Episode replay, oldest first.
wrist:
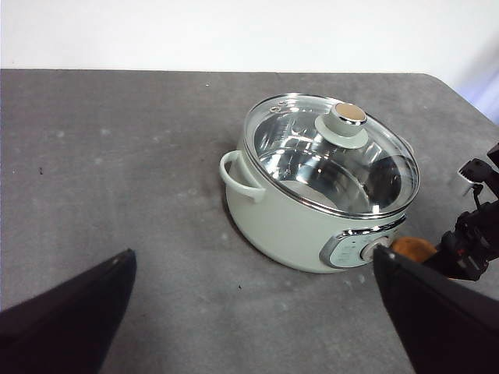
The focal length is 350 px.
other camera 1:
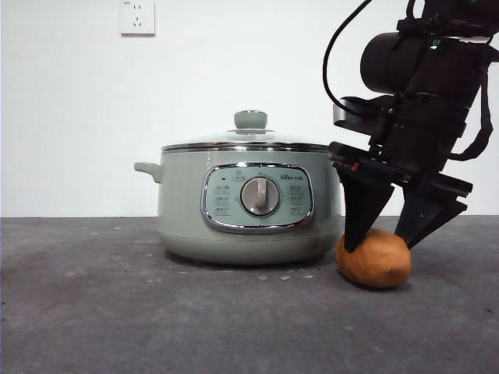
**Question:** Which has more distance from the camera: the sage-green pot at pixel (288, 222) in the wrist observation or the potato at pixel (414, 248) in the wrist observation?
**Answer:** the potato

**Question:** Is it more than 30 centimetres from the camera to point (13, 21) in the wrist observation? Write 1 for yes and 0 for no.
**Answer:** 1

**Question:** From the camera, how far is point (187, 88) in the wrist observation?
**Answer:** about 72.5 centimetres

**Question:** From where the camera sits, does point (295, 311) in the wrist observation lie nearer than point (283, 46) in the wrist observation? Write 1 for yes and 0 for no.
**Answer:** 1

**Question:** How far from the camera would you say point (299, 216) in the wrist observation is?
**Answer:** about 39.0 centimetres

